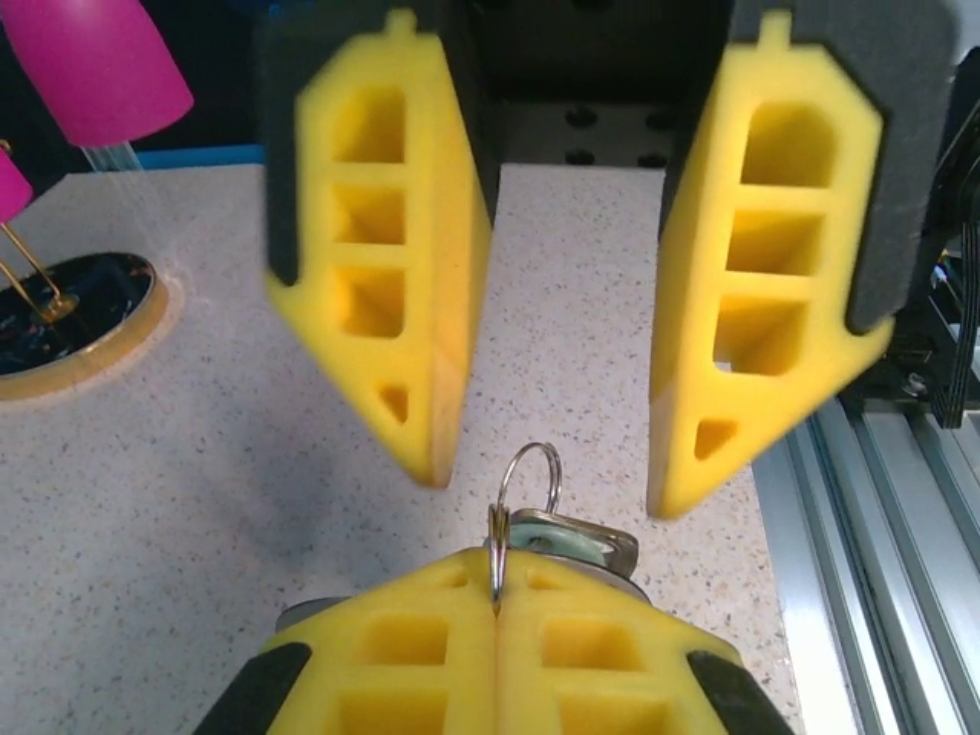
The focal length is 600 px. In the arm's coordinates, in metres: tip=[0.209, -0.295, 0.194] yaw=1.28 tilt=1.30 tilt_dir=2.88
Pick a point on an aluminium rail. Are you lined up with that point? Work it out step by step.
Aluminium rail: pixel (888, 536)
Going straight down, the gripper lands: below the image
Error right in the image ≈ 0.161 m
Error up in the image ≈ 0.107 m
Image right, in the arm's axes = (cos(yaw), sin(yaw)) = (cos(1.28), sin(1.28)) = (0.287, 0.958)
Image up, in the arm's axes = (-sin(yaw), cos(yaw)) = (-0.958, 0.287)
Move = error right · image right + error up · image up = 0.161 · (0.287, 0.958) + 0.107 · (-0.958, 0.287) = (-0.056, 0.185) m
Goal = tip + move = (0.209, -0.295) + (-0.056, 0.185) = (0.153, -0.110) m
Distance to move = √((-0.056)² + 0.185²) = 0.193 m
Lined up (within 0.02 m)? 0.193 ≥ 0.02, so no
